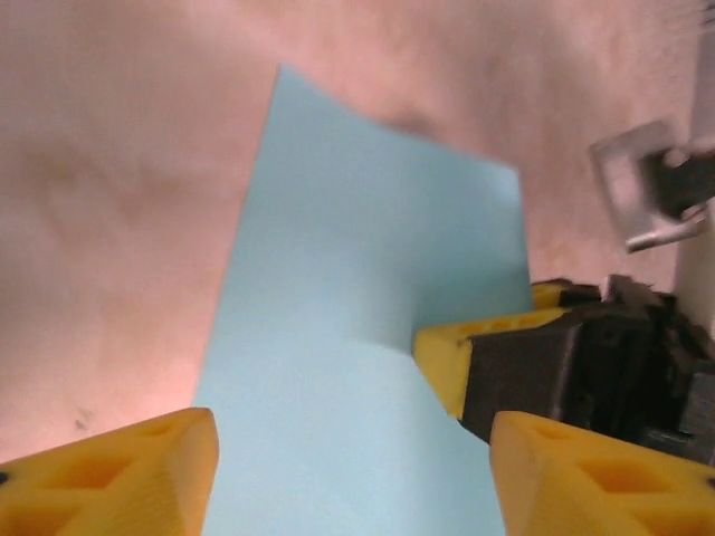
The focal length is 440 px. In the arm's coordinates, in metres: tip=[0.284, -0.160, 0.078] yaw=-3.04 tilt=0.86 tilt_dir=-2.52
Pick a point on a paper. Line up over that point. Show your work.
Paper: pixel (335, 335)
Where the gripper would land: (202, 366)
Gap right in the picture: about 0.058 m
Gap up in the picture: about 0.002 m
Picture right, in the arm's axes = (cos(yaw), sin(yaw)) = (cos(-3.04), sin(-3.04)) = (-0.995, -0.101)
Picture up, in the arm's axes = (-sin(yaw), cos(yaw)) = (0.101, -0.995)
Move = gap right * picture right + gap up * picture up = 0.058 * (-0.995, -0.101) + 0.002 * (0.101, -0.995) = (-0.058, -0.008) m
New position = tip + move = (0.284, -0.160) + (-0.058, -0.008) = (0.226, -0.168) m
Distance to move = sqrt((-0.058)^2 + (-0.008)^2) = 0.059 m
Lined up before moving (within 0.02 m)? 0.059 >= 0.02, so no
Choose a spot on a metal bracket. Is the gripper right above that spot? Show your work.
Metal bracket: pixel (637, 184)
Where the gripper would land: (202, 366)
Gap right in the picture: about 0.102 m
Gap up in the picture: about 0.060 m
Picture right, in the arm's axes = (cos(yaw), sin(yaw)) = (cos(-3.04), sin(-3.04)) = (-0.995, -0.101)
Picture up, in the arm's axes = (-sin(yaw), cos(yaw)) = (0.101, -0.995)
Move = gap right * picture right + gap up * picture up = 0.102 * (-0.995, -0.101) + 0.060 * (0.101, -0.995) = (-0.095, -0.070) m
New position = tip + move = (0.284, -0.160) + (-0.095, -0.070) = (0.189, -0.230) m
Distance to move = sqrt((-0.095)^2 + (-0.070)^2) = 0.118 m
Lined up (within 0.02 m)? 0.118 >= 0.02, so no
